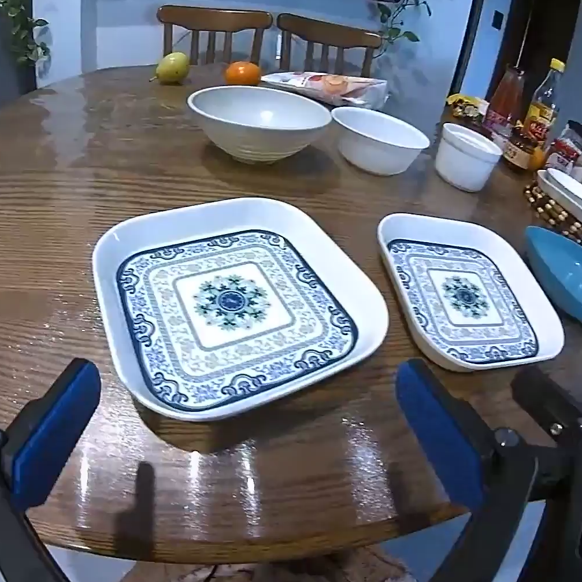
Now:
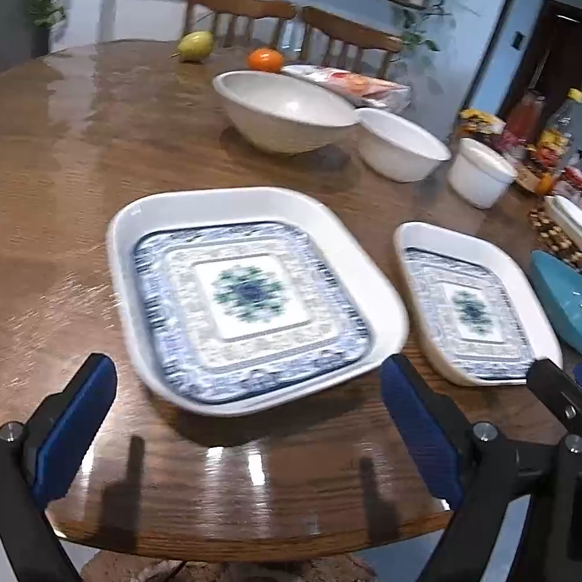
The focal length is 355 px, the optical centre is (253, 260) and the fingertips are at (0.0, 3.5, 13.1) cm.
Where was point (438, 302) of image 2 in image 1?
[427, 290]
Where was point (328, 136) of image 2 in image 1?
[304, 139]
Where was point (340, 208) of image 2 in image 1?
[320, 210]
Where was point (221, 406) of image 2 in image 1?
[205, 412]
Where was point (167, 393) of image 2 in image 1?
[153, 403]
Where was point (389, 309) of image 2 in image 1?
[372, 304]
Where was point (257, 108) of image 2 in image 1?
[231, 122]
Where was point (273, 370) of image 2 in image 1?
[256, 374]
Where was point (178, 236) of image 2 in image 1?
[159, 255]
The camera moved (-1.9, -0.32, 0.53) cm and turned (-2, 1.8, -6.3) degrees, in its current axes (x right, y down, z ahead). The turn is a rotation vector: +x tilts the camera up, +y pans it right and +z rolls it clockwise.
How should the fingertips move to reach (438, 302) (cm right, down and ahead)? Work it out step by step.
In image 1: (427, 290)
Lens distortion: too large to triangulate
Estimated depth: about 22.8 cm
Right of the camera: about 13.2 cm
Down from the camera: about 3.0 cm
From the fingertips = (right, down, depth) - fingertips = (13.2, 3.0, 22.8) - (0.0, 3.5, 13.1) = (13.2, -0.5, 9.7) cm
Would closing now pinch that exact spot? no
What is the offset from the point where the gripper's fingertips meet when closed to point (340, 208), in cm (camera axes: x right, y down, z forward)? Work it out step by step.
In image 1: (320, 210)
Lens distortion: small
Without the rotation = (320, 210) rotated by (2, -1.8, 6.3) degrees = (315, 205)
Shift in x = 315 - 340 = -25 px
Pixels from centre = 315 - 253 = 62 px
Depth = (focal length * move right - pixels from centre * move ahead) / shift = (355 * (-1.9) - 62 * 0.53) / (-25) = (-674.5 - 32.86) / (-25) = -707.36 / (-25) = 28.3 cm
Right of the camera: about 7.2 cm
Down from the camera: about -4.2 cm
From the fingertips = (right, down, depth) - fingertips = (7.2, -4.2, 28.3) - (0.0, 3.5, 13.1) = (7.2, -7.7, 15.2) cm
Would closing now pinch that exact spot? no
